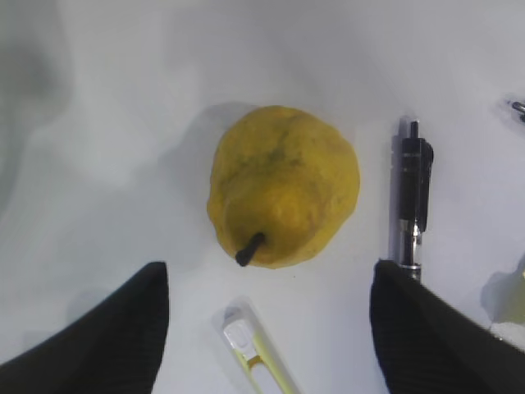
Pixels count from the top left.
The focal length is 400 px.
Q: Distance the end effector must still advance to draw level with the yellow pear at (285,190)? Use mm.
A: Around 26 mm
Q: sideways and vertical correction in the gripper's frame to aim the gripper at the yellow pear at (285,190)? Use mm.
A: Right by 5 mm, then up by 22 mm
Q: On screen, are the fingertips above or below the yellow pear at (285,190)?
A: Below
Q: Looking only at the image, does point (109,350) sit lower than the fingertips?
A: Yes
